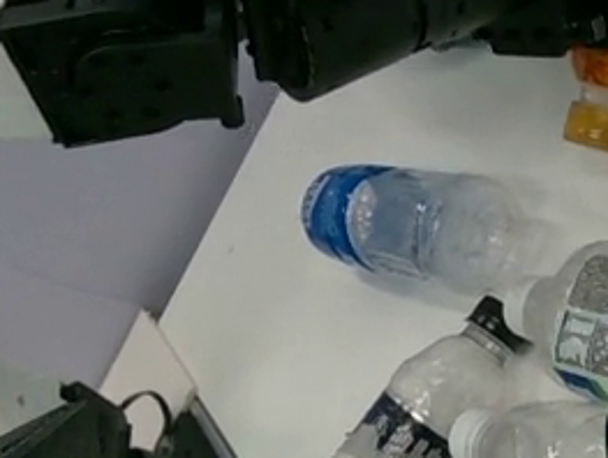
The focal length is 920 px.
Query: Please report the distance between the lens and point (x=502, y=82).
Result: ~573 millimeters
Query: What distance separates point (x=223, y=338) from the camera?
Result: ~752 millimeters
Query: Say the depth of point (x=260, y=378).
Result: ~674 millimeters
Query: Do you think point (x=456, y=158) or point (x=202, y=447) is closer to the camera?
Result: point (x=456, y=158)
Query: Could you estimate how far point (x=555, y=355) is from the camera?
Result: ~358 millimeters
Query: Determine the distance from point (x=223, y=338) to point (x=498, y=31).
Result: ~423 millimeters
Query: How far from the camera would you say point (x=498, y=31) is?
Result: ~398 millimeters
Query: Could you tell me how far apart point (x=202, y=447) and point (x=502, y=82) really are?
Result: ~347 millimeters
